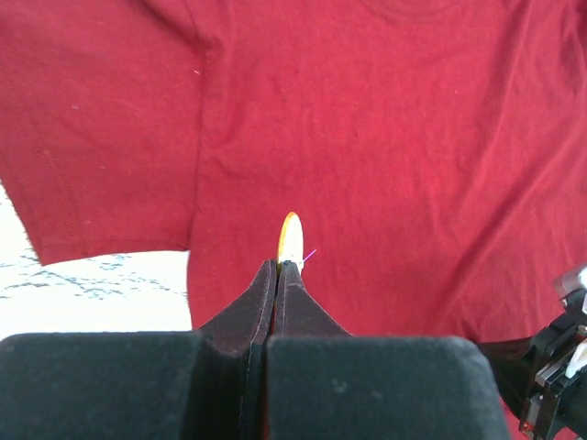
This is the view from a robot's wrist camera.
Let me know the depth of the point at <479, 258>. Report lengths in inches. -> 14.8 in.
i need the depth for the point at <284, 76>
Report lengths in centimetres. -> 29.0 cm.
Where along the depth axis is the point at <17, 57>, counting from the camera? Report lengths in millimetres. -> 230 mm.
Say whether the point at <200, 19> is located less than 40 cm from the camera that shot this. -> Yes.
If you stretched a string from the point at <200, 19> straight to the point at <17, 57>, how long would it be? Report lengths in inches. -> 4.8 in.
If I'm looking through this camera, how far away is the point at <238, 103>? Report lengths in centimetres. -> 27.8 cm.
